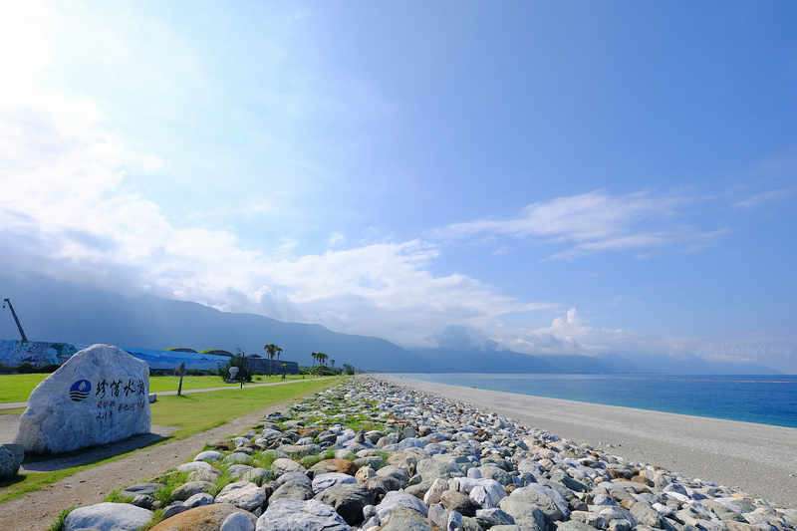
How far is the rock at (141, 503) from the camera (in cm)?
535.2
